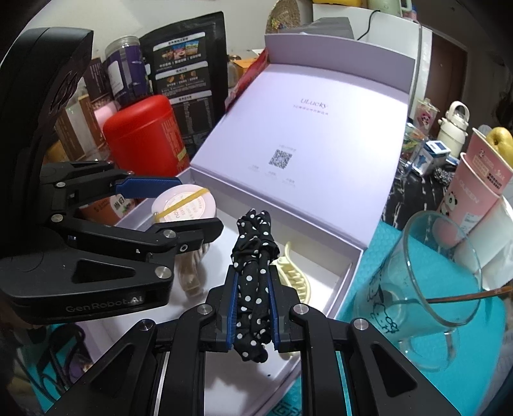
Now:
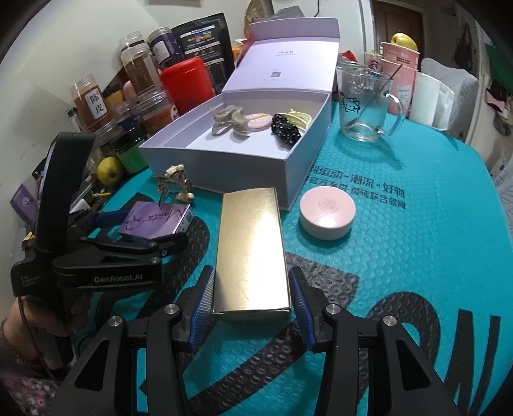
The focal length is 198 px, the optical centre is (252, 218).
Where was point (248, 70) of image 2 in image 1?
[241, 127]
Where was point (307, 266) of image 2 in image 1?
out of view
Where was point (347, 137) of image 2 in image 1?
hidden
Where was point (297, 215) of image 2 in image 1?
out of view
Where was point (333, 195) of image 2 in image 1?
out of view
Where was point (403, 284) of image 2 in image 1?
out of view
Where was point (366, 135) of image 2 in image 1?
hidden
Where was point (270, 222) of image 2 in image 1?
out of view
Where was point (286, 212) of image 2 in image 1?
out of view
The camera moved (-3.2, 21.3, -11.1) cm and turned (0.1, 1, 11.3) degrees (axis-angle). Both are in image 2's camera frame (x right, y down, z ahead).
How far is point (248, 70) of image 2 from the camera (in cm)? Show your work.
Same point in image 1: (241, 127)
Lens distortion: too large to triangulate
Depth ≈ 33.5 cm
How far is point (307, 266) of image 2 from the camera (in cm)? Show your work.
Same point in image 1: out of view, so can't triangulate
Depth ≈ 15.0 cm
